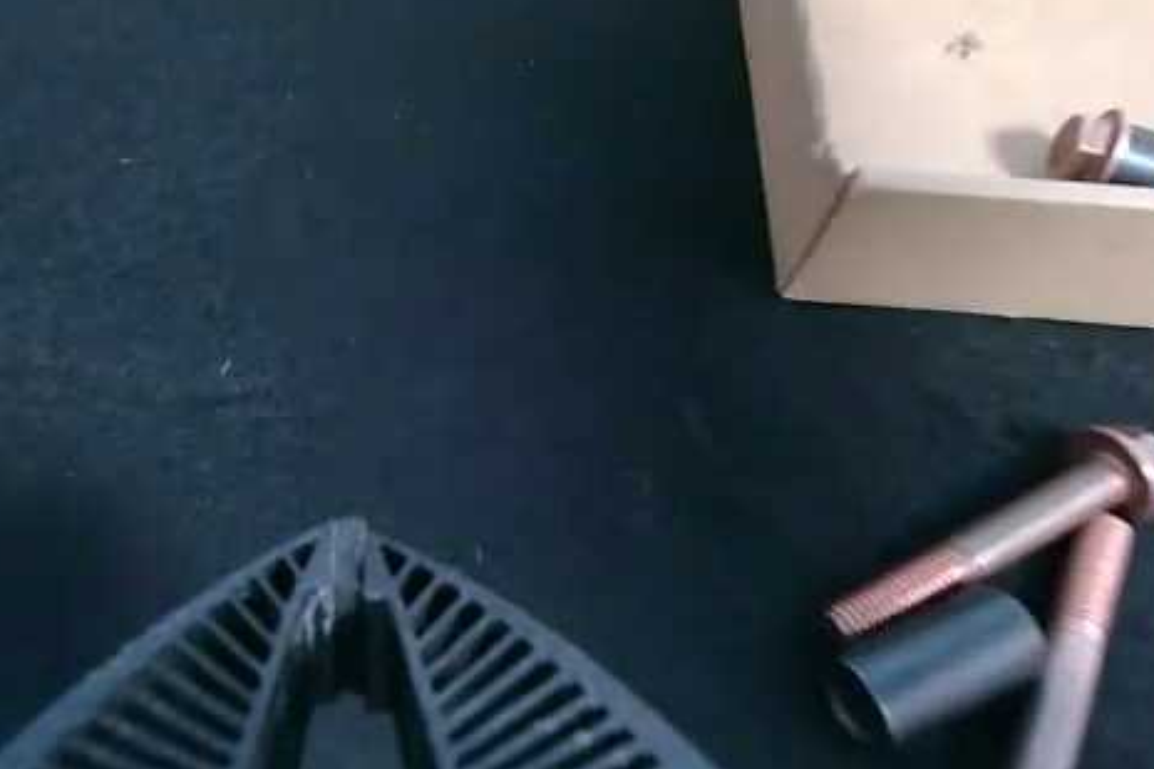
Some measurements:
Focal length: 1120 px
| the sleeve near x=936, y=666 major axis length | 35 mm |
| the bolts near x=1006, y=532 depth estimate | 200 mm |
